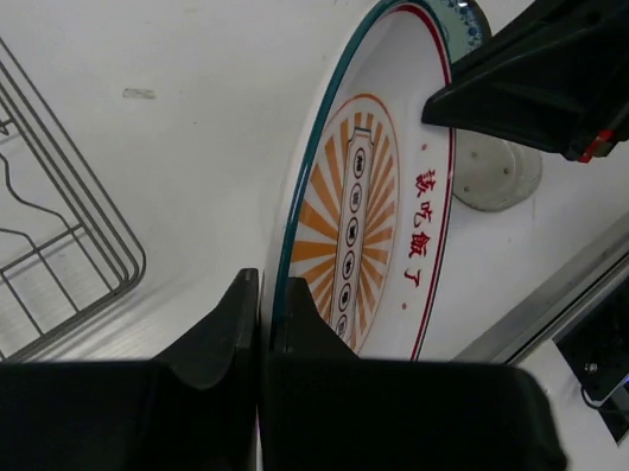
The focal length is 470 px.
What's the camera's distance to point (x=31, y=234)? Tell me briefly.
Point (x=31, y=234) sits 0.38 m from the camera.
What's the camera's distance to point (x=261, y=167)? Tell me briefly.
Point (x=261, y=167) sits 0.46 m from the camera.
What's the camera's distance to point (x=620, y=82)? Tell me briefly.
Point (x=620, y=82) sits 0.22 m from the camera.
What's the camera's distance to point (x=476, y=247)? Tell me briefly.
Point (x=476, y=247) sits 0.51 m from the camera.
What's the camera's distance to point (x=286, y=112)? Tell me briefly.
Point (x=286, y=112) sits 0.48 m from the camera.
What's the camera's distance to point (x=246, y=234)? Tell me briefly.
Point (x=246, y=234) sits 0.44 m from the camera.
